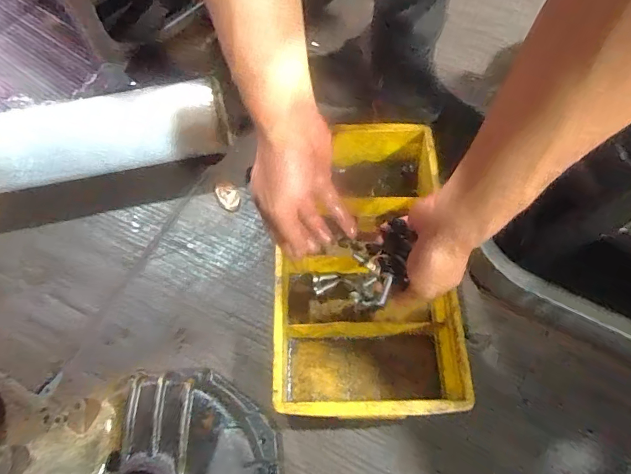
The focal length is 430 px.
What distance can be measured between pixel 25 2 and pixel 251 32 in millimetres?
763

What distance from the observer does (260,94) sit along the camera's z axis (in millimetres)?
325

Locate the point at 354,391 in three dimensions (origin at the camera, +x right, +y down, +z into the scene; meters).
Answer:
(0.046, 0.182, 0.510)

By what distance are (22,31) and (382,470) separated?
3.052 ft

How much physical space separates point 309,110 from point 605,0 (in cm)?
20.8

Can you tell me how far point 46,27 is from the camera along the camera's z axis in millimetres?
778

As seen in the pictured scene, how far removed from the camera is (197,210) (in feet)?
2.062

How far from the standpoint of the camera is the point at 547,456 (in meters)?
0.501

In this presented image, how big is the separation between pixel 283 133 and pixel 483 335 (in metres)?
0.375

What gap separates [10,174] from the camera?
589 mm

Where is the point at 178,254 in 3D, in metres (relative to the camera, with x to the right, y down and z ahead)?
(-0.191, 0.024, 0.602)

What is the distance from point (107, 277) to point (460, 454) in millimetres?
500

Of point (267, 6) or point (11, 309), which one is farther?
point (11, 309)

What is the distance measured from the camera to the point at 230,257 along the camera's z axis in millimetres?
600

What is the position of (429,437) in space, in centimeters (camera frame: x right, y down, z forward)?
(13.1, 23.0, 49.5)

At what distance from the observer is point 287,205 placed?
372 mm

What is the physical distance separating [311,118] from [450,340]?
28.8 centimetres

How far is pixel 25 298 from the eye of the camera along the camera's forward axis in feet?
1.907

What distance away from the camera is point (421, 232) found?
0.400 meters

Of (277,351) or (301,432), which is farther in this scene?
(301,432)

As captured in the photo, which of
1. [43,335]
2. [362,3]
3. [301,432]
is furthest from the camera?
[362,3]

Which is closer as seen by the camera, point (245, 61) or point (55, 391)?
point (245, 61)

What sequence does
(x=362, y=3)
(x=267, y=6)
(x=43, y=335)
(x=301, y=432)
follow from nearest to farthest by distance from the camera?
(x=267, y=6)
(x=301, y=432)
(x=43, y=335)
(x=362, y=3)
